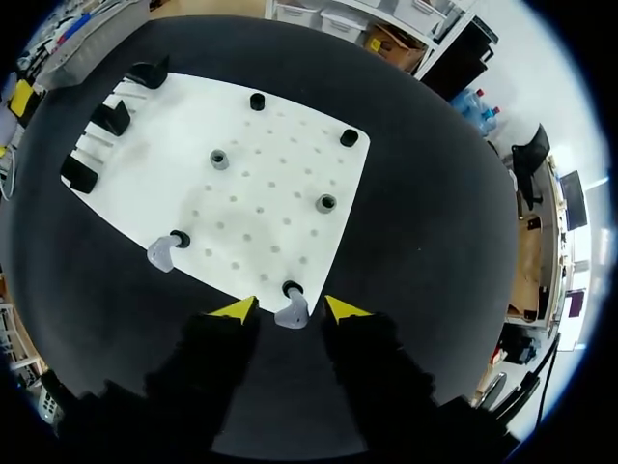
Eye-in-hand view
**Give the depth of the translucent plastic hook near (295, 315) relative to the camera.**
Roughly 95 mm

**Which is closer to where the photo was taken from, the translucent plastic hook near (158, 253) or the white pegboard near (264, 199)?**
The translucent plastic hook

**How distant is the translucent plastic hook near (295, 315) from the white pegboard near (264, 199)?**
Roughly 78 mm

